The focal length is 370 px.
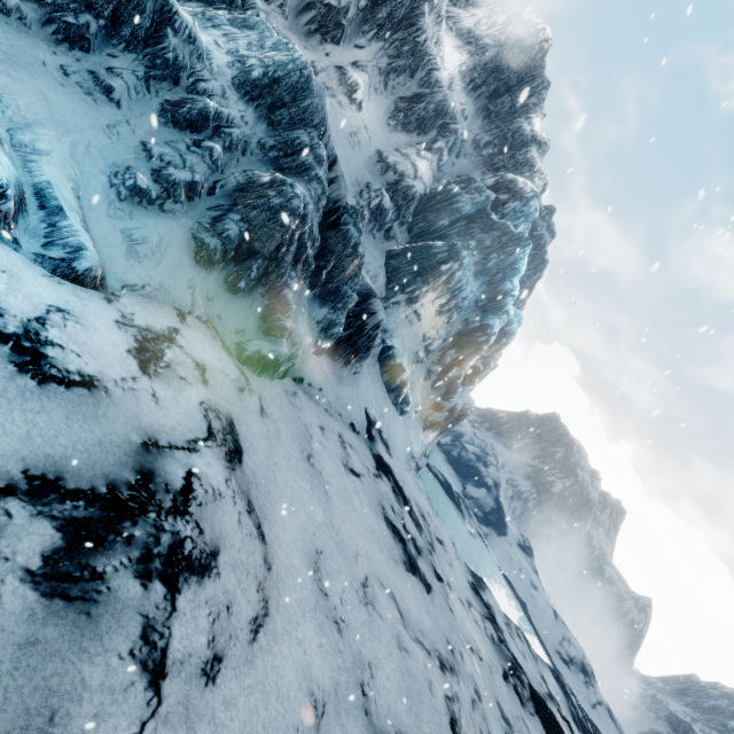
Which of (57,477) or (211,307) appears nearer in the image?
(57,477)

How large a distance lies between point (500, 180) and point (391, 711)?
104ft

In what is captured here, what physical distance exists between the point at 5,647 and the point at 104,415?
7.25 feet

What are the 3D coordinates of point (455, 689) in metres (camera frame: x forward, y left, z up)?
(8.22, -1.99, -7.23)

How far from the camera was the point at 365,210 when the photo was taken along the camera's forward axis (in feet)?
61.7

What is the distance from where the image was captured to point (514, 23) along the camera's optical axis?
31.8m

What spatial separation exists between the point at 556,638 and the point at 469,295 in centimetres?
3799

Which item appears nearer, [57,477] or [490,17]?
[57,477]

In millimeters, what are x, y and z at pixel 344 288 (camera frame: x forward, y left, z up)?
(12172, 742, 2606)

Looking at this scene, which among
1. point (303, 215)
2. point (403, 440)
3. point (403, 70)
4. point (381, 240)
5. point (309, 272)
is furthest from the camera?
point (403, 70)

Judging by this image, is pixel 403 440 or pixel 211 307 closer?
pixel 211 307

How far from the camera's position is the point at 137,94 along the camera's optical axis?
6.78m

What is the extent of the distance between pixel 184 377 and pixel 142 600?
3.08 meters

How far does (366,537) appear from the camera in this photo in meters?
9.05

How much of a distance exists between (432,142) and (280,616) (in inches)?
1077

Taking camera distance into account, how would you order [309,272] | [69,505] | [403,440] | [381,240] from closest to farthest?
1. [69,505]
2. [309,272]
3. [403,440]
4. [381,240]

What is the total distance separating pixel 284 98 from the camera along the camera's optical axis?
934 cm

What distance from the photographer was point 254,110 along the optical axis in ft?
29.4

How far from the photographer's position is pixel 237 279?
822cm

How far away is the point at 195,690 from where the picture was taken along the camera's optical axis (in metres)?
3.21

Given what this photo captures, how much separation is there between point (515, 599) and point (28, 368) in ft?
141

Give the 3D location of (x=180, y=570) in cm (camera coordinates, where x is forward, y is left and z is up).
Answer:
(367, 187, -204)

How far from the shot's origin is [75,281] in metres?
4.88
